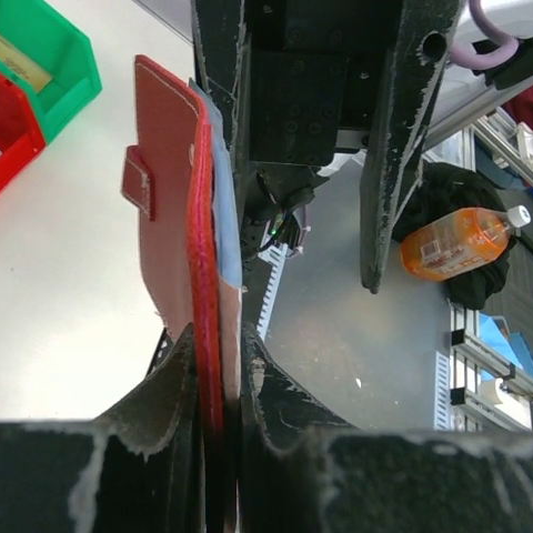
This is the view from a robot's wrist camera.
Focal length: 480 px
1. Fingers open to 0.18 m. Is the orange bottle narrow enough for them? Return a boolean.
True
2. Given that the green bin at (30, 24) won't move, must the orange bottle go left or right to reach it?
Left
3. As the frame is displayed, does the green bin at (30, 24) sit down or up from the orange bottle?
Up
